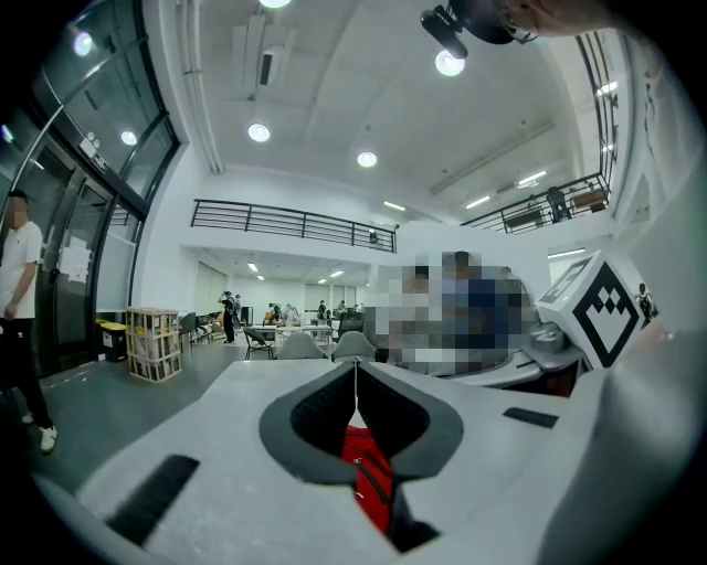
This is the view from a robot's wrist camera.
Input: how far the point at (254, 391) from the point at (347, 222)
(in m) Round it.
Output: 4.9m
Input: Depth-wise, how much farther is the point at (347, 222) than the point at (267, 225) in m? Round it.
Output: 1.0m
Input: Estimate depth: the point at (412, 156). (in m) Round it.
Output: 3.8m
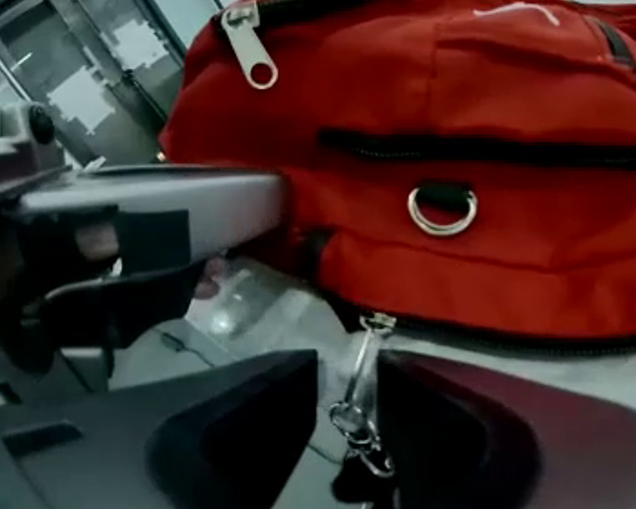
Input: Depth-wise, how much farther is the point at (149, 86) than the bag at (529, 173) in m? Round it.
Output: 2.2m
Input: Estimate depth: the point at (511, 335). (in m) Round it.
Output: 0.1m
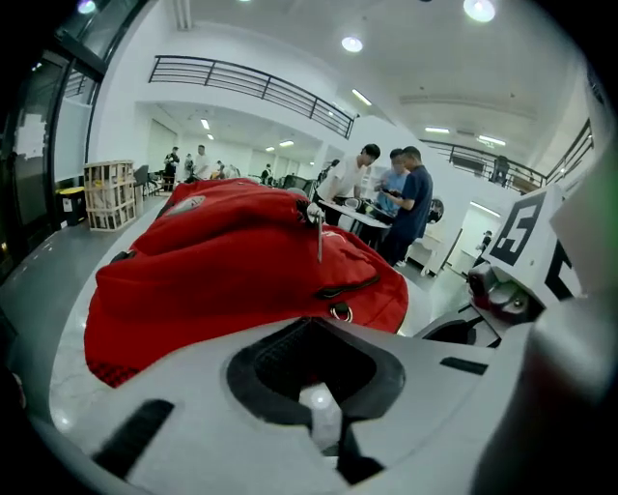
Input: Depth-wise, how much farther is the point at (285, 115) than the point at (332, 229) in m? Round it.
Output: 2.6m
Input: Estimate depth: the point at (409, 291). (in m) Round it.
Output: 0.3m
